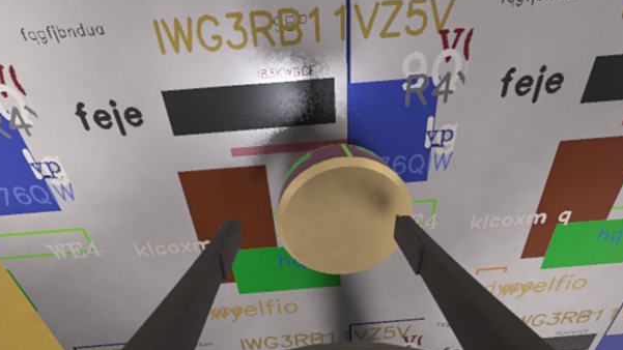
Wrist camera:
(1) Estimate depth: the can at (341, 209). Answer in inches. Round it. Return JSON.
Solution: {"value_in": 6}
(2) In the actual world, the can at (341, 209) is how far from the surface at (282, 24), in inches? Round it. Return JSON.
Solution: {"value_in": 4}
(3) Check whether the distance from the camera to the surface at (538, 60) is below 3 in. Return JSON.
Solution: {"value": false}
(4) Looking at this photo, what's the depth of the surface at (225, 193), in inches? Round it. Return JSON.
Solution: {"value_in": 7}
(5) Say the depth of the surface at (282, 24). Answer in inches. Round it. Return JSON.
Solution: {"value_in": 5}
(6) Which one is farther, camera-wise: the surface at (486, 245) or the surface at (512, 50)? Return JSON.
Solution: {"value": "surface at (486, 245)"}
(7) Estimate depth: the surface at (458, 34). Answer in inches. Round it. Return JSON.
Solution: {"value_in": 6}
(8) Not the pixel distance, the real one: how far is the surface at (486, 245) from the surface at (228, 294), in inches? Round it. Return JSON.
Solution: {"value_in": 9}
